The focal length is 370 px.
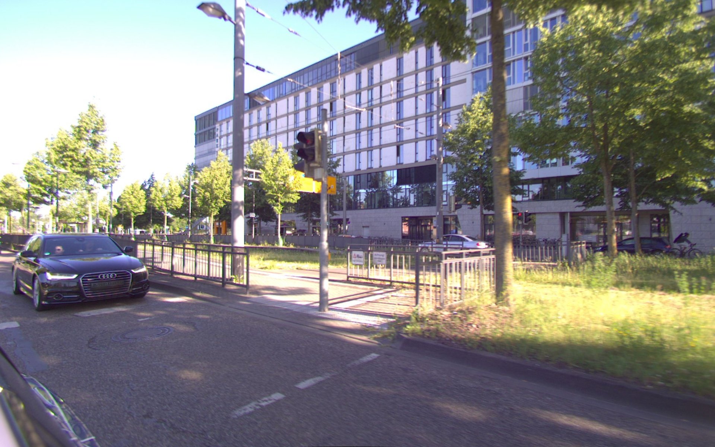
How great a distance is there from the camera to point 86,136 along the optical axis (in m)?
18.3

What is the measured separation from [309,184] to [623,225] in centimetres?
3475

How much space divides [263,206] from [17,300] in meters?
37.6

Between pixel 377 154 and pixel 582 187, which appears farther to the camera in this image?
pixel 377 154

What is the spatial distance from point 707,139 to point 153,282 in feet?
57.2

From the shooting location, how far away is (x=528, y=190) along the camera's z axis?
29170mm

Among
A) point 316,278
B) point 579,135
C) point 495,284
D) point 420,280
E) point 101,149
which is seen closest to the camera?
point 495,284

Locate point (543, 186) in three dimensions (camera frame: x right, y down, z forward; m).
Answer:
(19.71, -3.52, 38.20)

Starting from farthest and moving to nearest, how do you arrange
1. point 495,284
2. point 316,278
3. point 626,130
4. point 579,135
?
point 579,135 > point 626,130 > point 316,278 > point 495,284

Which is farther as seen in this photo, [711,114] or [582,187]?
[582,187]

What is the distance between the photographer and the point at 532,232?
1820 inches

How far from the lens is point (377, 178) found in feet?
172

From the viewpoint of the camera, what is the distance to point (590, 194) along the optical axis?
84.8 ft

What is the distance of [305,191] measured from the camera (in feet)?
114

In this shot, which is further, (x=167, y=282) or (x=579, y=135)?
(x=579, y=135)

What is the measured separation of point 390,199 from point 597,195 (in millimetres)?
28059

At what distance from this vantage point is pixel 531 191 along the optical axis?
29.1 meters

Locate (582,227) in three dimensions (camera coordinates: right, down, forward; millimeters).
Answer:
(25359, 607, 40930)

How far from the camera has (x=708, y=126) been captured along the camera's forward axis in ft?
35.2

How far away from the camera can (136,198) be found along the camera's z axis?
151 feet

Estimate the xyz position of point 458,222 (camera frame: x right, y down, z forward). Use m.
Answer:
(13.16, 0.06, 45.98)

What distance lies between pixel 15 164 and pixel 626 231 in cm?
5667

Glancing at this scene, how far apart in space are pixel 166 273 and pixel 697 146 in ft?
56.6
